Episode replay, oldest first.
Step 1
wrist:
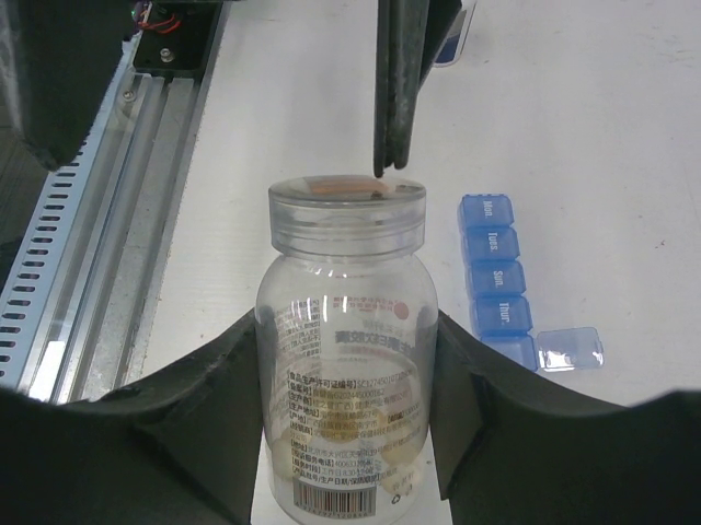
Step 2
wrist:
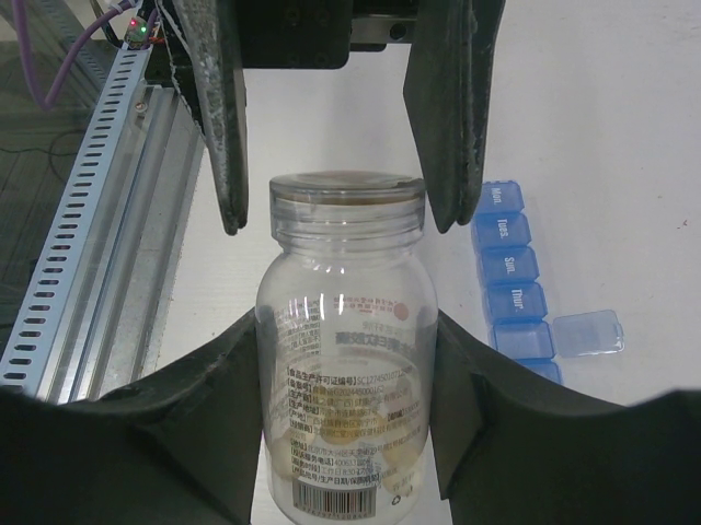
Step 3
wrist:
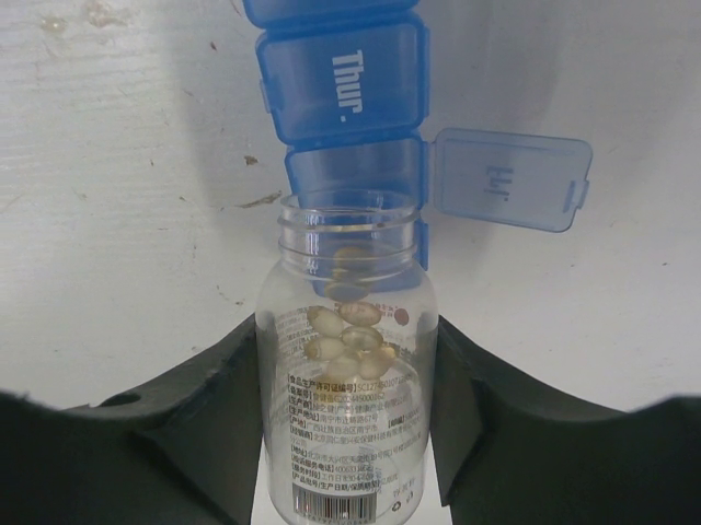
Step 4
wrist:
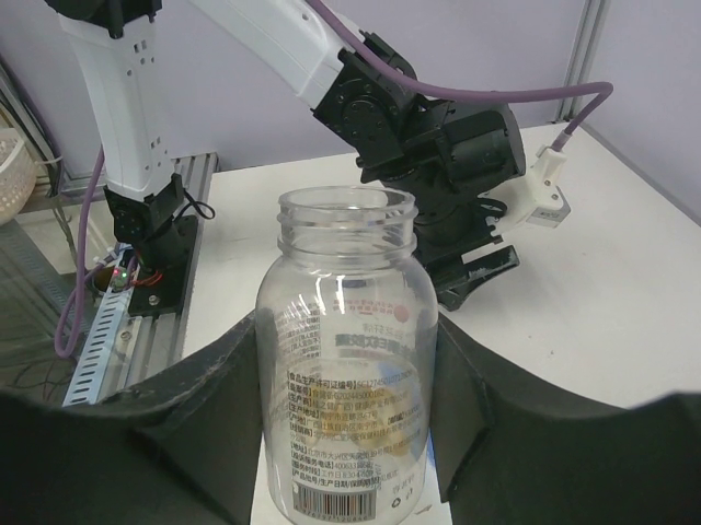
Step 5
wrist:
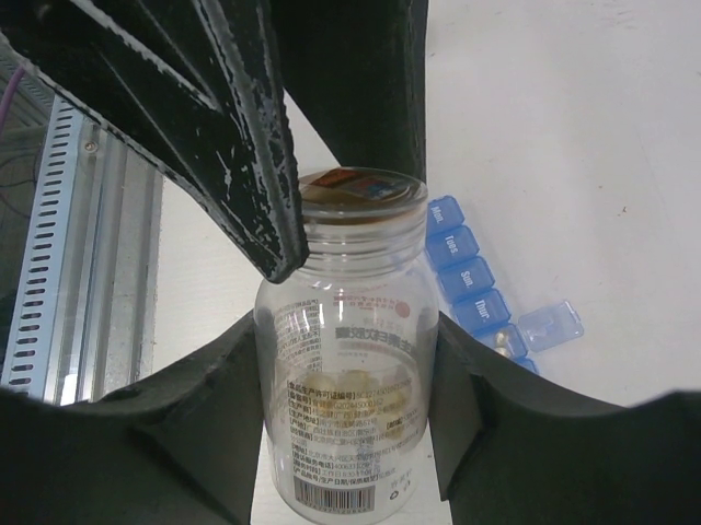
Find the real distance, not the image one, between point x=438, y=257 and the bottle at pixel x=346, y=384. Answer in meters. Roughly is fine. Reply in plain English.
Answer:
Just about 0.25m.
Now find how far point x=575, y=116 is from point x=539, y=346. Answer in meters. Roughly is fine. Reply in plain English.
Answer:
I'd say 0.23m.
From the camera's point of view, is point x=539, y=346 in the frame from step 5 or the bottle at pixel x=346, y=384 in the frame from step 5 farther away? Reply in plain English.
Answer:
Point x=539, y=346 in the frame from step 5 is deeper.
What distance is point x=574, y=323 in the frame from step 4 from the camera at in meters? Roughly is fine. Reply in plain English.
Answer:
Close to 0.49m.
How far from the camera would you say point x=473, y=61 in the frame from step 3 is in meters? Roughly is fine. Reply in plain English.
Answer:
Around 0.12m.
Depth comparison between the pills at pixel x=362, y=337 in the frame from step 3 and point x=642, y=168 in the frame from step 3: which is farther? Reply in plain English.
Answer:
Point x=642, y=168 in the frame from step 3 is more distant.
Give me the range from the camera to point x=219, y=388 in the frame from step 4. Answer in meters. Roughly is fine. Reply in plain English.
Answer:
I'd estimate 0.09m.
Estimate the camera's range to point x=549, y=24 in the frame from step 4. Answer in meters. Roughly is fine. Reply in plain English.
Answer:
Roughly 0.77m from the viewpoint.
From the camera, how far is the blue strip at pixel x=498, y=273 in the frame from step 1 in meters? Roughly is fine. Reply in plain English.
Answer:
0.32m, roughly.
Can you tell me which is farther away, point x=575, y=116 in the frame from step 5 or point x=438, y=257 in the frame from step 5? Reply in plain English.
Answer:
Point x=575, y=116 in the frame from step 5 is further.
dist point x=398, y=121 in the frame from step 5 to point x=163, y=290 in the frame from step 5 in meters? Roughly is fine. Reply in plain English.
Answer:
My estimate is 0.31m.
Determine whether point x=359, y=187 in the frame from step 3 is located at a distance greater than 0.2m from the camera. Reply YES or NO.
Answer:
NO
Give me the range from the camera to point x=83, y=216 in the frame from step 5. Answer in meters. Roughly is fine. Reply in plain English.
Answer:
Depth: 0.40m.
